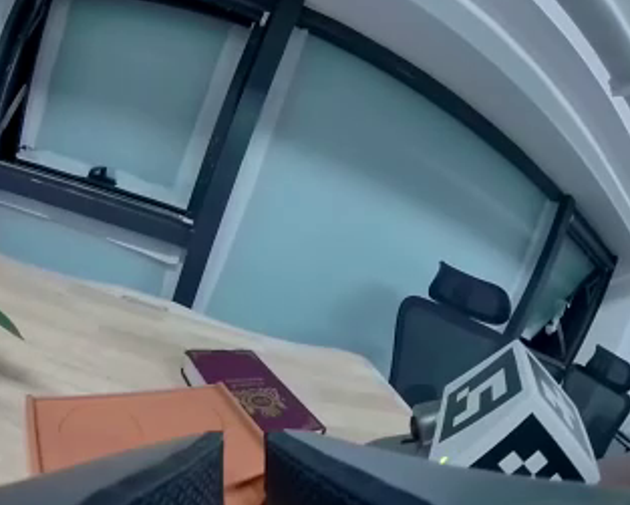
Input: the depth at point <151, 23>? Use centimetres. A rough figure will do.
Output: 88 centimetres
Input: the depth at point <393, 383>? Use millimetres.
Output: 1013 millimetres
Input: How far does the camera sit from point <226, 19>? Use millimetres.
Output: 896 millimetres
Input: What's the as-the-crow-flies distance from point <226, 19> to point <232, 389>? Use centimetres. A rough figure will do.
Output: 114 centimetres
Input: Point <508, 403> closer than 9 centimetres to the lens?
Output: nope
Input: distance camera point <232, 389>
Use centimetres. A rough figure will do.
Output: 42 centimetres
